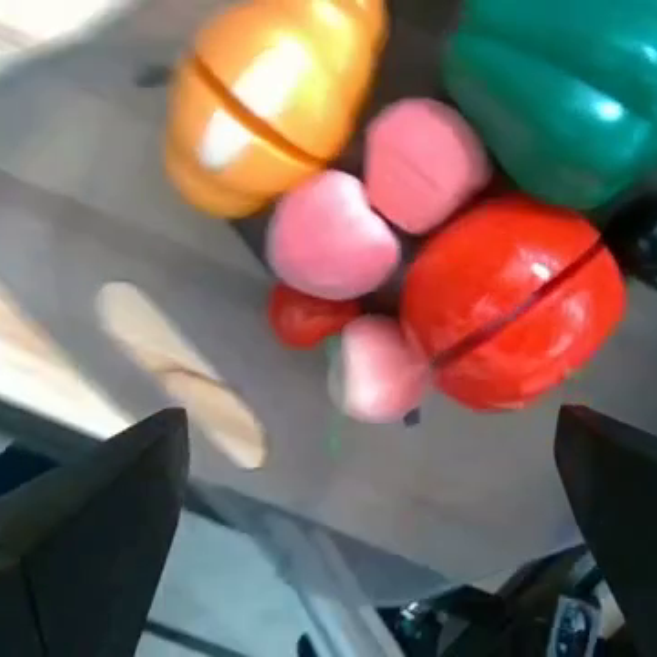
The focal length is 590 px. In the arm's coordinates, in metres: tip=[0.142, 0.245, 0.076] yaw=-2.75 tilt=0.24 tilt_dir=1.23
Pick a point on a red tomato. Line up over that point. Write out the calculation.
Red tomato: at (513, 300)
Spot straight below the gripper: (399, 279)
Gap right in the image ≈ 0.026 m
Gap up in the image ≈ 0.009 m, ignoring height (the point only appears below the landing spot because of the viewpoint)
Image right, in the arm's axes = (cos(yaw), sin(yaw)) = (cos(-2.75), sin(-2.75)) = (-0.924, -0.382)
Image up, in the arm's axes = (-sin(yaw), cos(yaw)) = (0.382, -0.924)
Move = gap right × image right + gap up × image up = 0.026 × (-0.924, -0.382) + 0.009 × (0.382, -0.924) = (-0.021, -0.018) m
New position = tip + move = (0.142, 0.245) + (-0.021, -0.018) = (0.121, 0.227) m
Distance to move = √((-0.021)² + (-0.018)²) = 0.028 m
Lined up already (within 0.02 m)? 0.028 ≥ 0.02, so no
